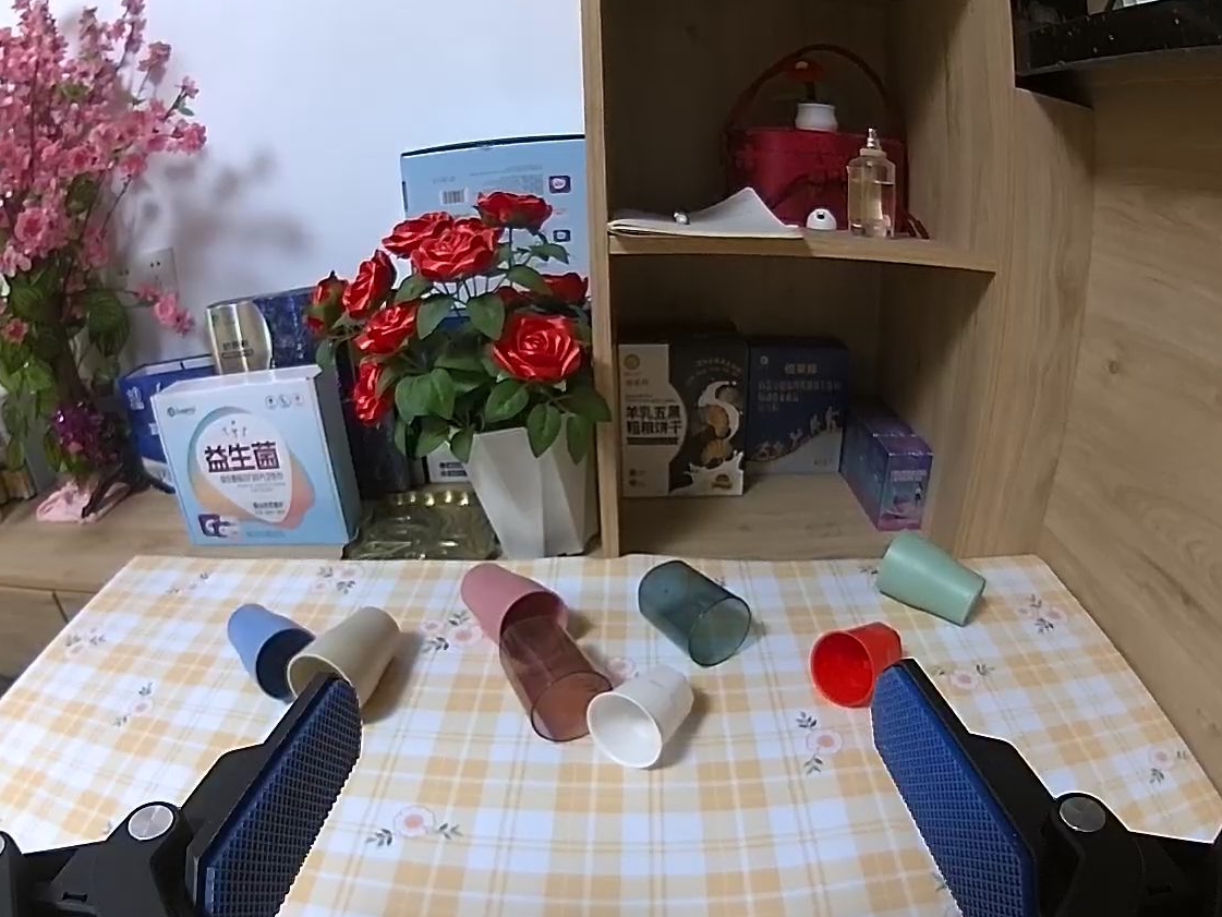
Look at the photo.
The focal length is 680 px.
The true width of the white cup @ <630, 721> is 8 cm.
From the viewpoint of this photo, the white cup @ <630, 721> is 49 cm away.
Given the beige cup @ <358, 648> and the mint cup @ <921, 574>, the farther one from the lens is the mint cup.
From the lens, the blue cup @ <261, 638> is about 53 cm away.
